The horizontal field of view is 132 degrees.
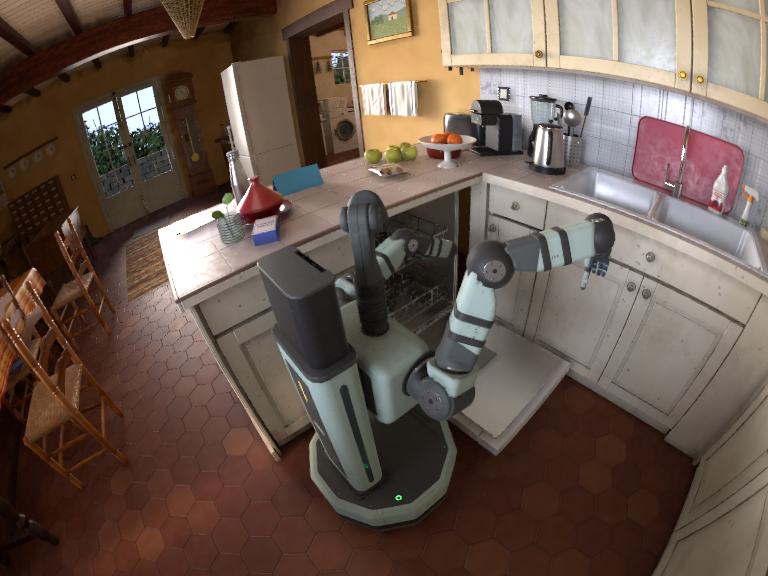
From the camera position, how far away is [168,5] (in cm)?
61.4

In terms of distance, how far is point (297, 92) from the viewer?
134.21 inches

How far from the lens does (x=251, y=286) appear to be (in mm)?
933

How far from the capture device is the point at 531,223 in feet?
4.266

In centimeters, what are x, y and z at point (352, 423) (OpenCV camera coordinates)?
(-7.1, 30.4, 70.6)

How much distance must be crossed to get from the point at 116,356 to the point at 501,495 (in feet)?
8.444

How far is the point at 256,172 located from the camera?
146.41 inches

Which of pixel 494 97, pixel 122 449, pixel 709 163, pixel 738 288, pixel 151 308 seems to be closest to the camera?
pixel 738 288

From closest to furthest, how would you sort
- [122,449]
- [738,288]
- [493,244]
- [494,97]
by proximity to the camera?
1. [493,244]
2. [738,288]
3. [122,449]
4. [494,97]

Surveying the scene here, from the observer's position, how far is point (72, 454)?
1.178m

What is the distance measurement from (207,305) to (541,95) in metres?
1.738

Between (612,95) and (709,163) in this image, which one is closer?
(709,163)

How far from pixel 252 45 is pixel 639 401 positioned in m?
5.755

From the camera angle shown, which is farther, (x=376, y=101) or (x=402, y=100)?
(x=376, y=101)

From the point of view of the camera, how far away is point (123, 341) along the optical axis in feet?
6.603

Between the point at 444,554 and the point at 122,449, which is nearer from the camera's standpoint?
the point at 444,554

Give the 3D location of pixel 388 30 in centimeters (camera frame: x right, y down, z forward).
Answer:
(3.4, -194.2, 200.3)

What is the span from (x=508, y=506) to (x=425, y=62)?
2579mm

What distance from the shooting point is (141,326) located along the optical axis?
2.152 m

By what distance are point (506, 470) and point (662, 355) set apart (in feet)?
2.600

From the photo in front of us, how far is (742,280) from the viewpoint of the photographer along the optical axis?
62.3 centimetres

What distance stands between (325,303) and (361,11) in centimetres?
277.5

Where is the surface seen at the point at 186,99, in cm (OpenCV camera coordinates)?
(-321.2, -306.6, 417.5)
